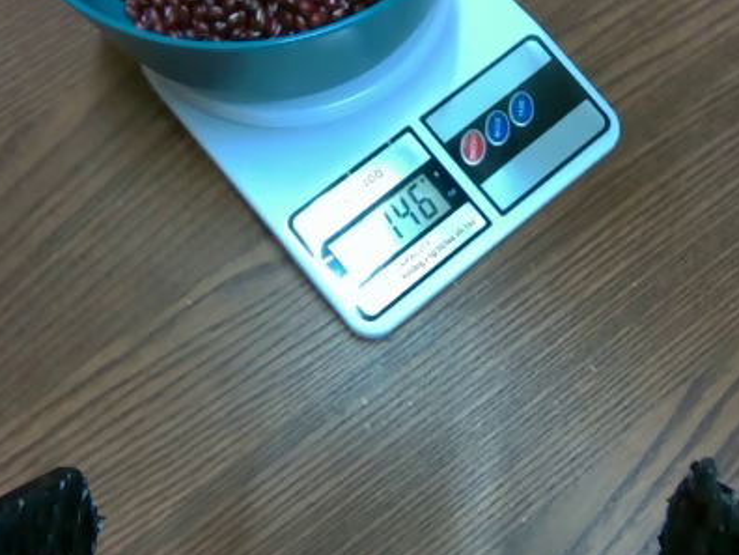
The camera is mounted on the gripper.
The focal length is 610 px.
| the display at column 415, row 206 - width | 0.022 m |
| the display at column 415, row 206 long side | 0.051 m |
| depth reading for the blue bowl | 0.198 m |
